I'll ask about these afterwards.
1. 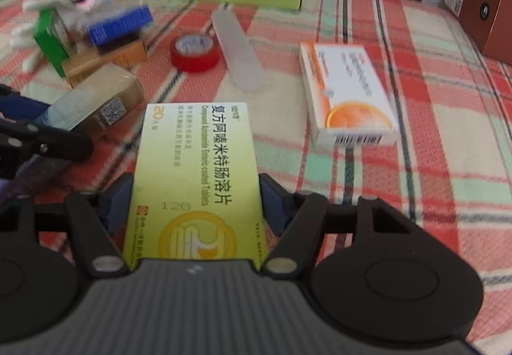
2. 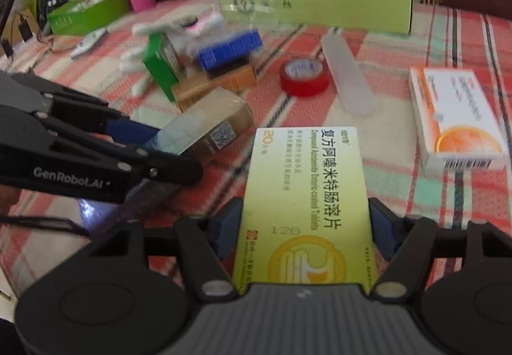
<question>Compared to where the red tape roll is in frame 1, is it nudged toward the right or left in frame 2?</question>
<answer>right</answer>
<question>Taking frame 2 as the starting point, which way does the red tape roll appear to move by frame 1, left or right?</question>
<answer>left</answer>
